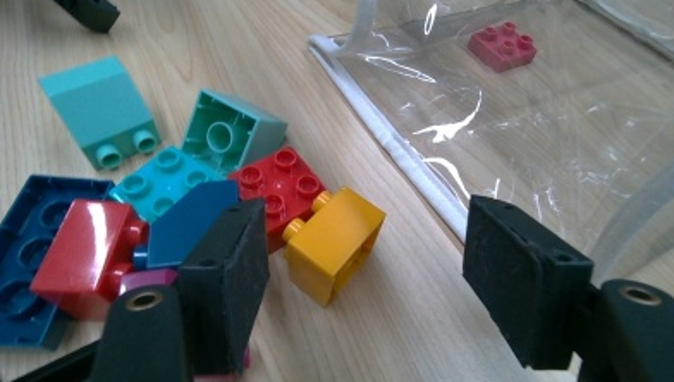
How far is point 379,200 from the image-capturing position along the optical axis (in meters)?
0.174

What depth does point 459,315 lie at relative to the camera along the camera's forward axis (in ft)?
0.483

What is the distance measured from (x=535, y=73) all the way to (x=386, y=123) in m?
0.122

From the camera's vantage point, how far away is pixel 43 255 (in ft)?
0.441

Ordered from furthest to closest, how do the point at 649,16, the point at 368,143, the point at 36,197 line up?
the point at 649,16 → the point at 368,143 → the point at 36,197

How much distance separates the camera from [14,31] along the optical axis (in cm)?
21.5

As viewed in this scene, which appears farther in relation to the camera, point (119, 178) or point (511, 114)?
point (511, 114)

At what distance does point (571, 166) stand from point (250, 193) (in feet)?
0.558

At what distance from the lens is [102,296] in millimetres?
112

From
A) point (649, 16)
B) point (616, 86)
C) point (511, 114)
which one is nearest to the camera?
point (511, 114)

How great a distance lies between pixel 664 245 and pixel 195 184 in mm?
215

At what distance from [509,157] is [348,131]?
3.43 inches

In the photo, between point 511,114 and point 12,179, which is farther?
point 511,114

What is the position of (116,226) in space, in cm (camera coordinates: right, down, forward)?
(-7.2, 1.1, 12.1)

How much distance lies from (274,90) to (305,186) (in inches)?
3.27

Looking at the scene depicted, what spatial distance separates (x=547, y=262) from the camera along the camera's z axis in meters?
0.069

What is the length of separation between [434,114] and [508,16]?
13.1cm

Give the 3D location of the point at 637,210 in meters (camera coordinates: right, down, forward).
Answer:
(0.084, 0.006, 0.104)

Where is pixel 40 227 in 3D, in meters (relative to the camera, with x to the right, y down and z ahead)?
(-0.113, 0.014, 0.141)

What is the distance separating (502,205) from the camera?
0.305 ft

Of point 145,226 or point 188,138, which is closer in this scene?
point 145,226

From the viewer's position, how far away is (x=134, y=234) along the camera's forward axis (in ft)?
0.403

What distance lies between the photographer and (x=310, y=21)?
25.3 cm
